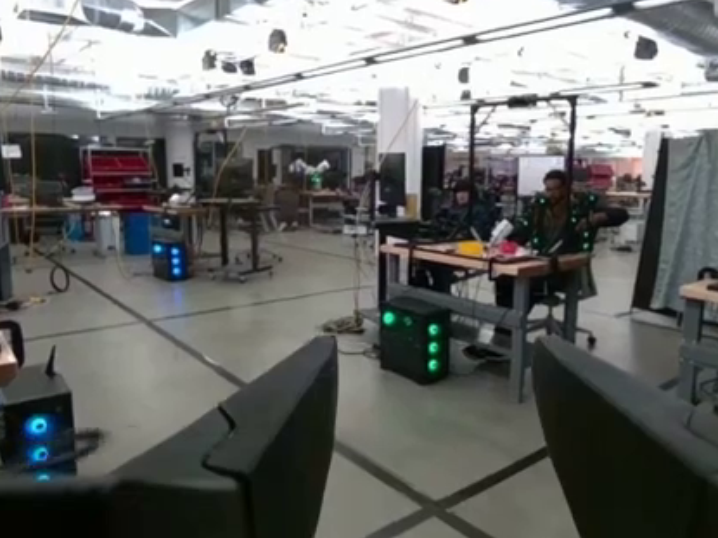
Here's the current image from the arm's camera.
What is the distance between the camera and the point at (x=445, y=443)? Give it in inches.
111.4 inches.
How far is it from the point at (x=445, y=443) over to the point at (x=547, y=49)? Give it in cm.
427.5 centimetres.
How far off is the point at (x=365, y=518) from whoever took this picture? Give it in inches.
88.8 inches.
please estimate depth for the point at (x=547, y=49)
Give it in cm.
544.1 centimetres.
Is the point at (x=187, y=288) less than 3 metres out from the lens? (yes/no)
No.
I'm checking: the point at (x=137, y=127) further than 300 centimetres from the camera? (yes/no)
Yes.
